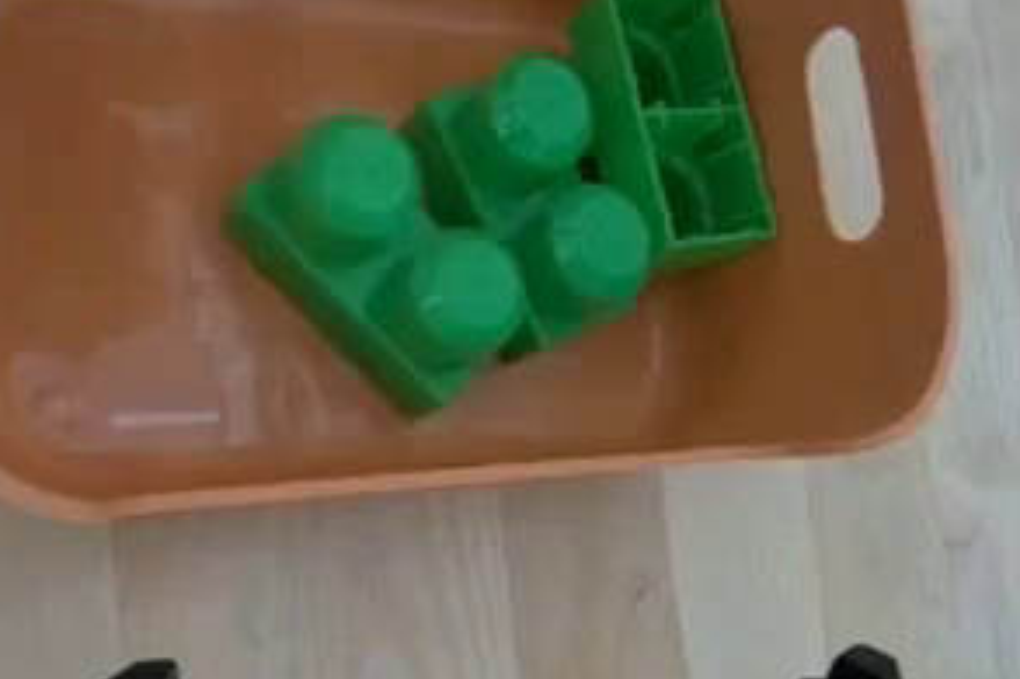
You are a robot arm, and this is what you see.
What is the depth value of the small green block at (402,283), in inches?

9.3 inches.

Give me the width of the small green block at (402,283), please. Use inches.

1.3 inches.

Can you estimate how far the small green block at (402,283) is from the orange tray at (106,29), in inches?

3.5 inches.

